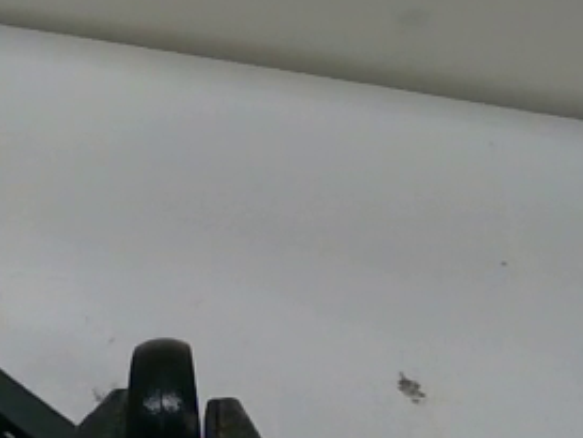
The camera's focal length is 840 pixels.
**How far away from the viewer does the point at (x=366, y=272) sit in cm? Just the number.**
59.2

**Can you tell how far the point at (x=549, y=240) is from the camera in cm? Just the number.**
65.2

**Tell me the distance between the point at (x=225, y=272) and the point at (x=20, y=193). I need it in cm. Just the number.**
14.9

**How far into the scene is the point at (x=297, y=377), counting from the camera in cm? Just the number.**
53.2

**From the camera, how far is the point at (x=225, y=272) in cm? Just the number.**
56.2

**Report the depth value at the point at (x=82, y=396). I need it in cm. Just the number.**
48.4

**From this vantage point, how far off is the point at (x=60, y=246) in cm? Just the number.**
54.0

